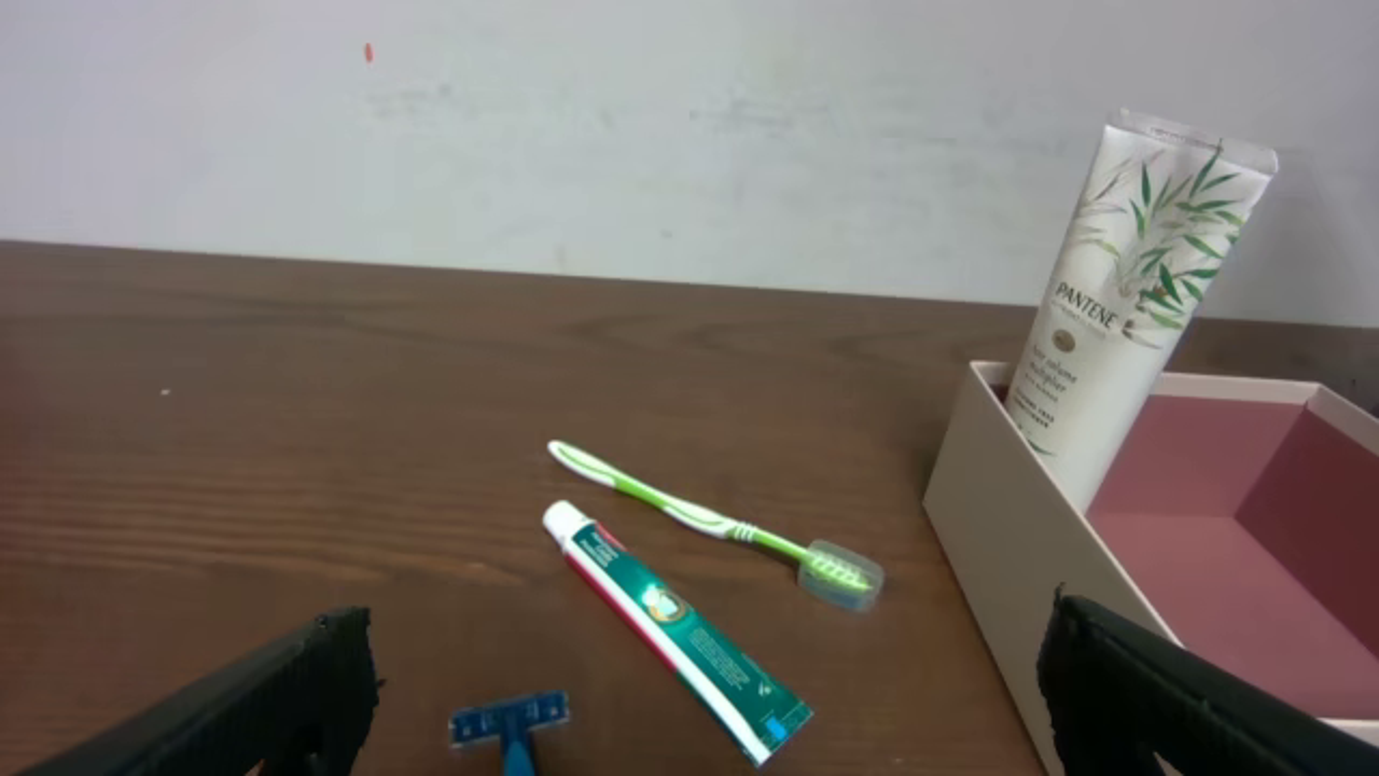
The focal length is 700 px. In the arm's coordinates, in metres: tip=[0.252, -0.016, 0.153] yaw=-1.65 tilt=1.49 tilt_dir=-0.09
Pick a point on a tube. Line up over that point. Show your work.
Tube: pixel (1175, 179)
Going straight down, the gripper lands: below the picture
Gap right in the picture ~ 0.168 m
Gap up in the picture ~ 0.182 m
Picture right, in the arm's axes = (cos(yaw), sin(yaw)) = (cos(-1.65), sin(-1.65)) = (-0.079, -0.997)
Picture up, in the arm's axes = (-sin(yaw), cos(yaw)) = (0.997, -0.079)
Move = gap right * picture right + gap up * picture up = 0.168 * (-0.079, -0.997) + 0.182 * (0.997, -0.079) = (0.168, -0.182) m
New position = tip + move = (0.252, -0.016) + (0.168, -0.182) = (0.420, -0.198) m
Length of the move = sqrt(0.168**2 + (-0.182)**2) = 0.248 m
Already lined up (within 0.02 m)? 0.248 >= 0.02, so no
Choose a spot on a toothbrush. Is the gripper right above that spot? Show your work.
Toothbrush: pixel (841, 574)
Going straight down, the gripper lands: below the picture
Gap right in the picture ~ 0.086 m
Gap up in the picture ~ 0.164 m
Picture right, in the arm's axes = (cos(yaw), sin(yaw)) = (cos(-1.65), sin(-1.65)) = (-0.079, -0.997)
Picture up, in the arm's axes = (-sin(yaw), cos(yaw)) = (0.997, -0.079)
Move = gap right * picture right + gap up * picture up = 0.086 * (-0.079, -0.997) + 0.164 * (0.997, -0.079) = (0.157, -0.099) m
New position = tip + move = (0.252, -0.016) + (0.157, -0.099) = (0.409, -0.115) m
Length of the move = sqrt(0.157**2 + (-0.099)**2) = 0.186 m
Lined up (within 0.02 m)? 0.186 >= 0.02, so no
